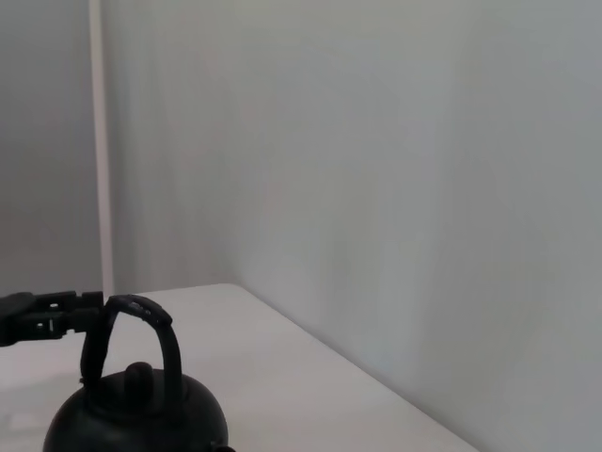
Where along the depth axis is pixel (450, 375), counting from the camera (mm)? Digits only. 536
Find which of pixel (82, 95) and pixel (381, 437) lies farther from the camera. pixel (82, 95)
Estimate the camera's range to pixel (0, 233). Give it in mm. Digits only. 1311
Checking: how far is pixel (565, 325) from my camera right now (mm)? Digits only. 431
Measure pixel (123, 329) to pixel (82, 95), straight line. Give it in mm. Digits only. 809
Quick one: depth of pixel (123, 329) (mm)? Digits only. 740
